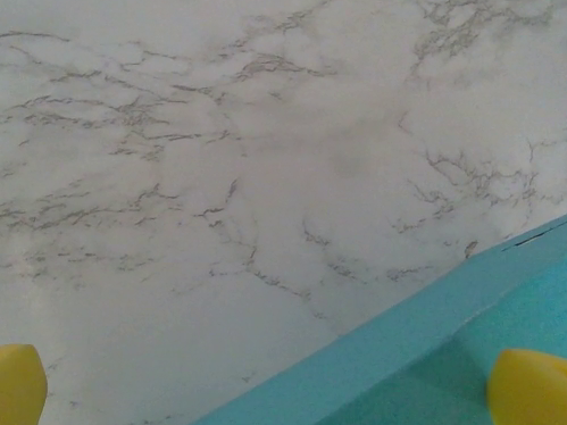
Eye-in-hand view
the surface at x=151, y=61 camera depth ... 23.5 centimetres
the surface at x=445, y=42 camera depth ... 32.5 centimetres
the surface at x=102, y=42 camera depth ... 22.9 centimetres
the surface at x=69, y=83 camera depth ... 21.5 centimetres
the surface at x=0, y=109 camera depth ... 19.9 centimetres
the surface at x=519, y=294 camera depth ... 10.2 centimetres
